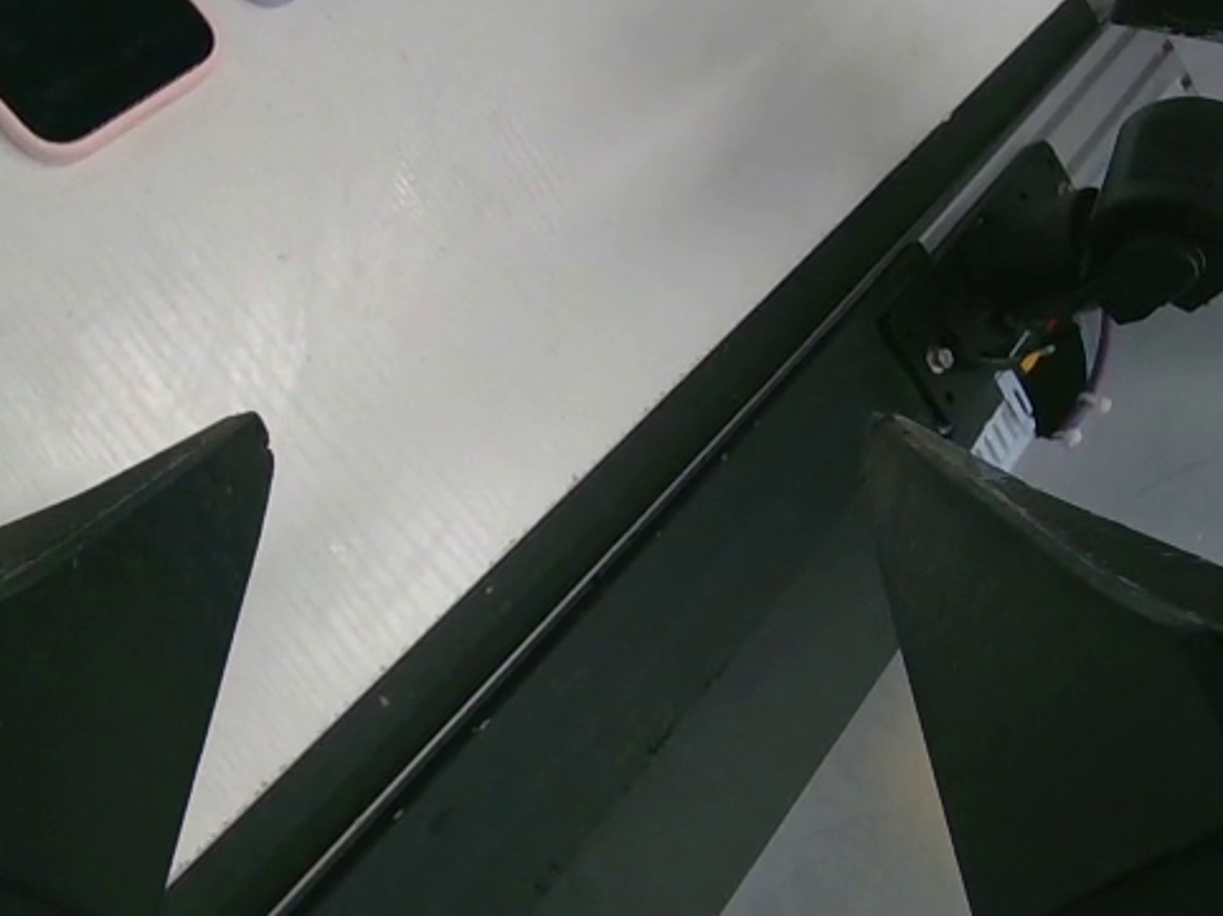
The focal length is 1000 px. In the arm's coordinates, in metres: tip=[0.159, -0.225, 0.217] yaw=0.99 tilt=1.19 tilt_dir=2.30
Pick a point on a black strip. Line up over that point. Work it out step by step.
Black strip: pixel (290, 828)
Spot straight below the gripper: (229, 501)
Error right in the picture ≈ 0.026 m
Error up in the picture ≈ -0.101 m
Picture right, in the arm's axes = (cos(yaw), sin(yaw)) = (cos(0.99), sin(0.99)) = (0.549, 0.836)
Picture up, in the arm's axes = (-sin(yaw), cos(yaw)) = (-0.836, 0.549)
Move = error right × picture right + error up × picture up = 0.026 × (0.549, 0.836) + (-0.101) × (-0.836, 0.549) = (0.099, -0.034) m
New position = tip + move = (0.159, -0.225) + (0.099, -0.034) = (0.258, -0.259) m
Length of the move = √(0.099² + (-0.034)²) = 0.105 m
Lined up to begin with (within 0.02 m)? 0.105 ≥ 0.02, so no
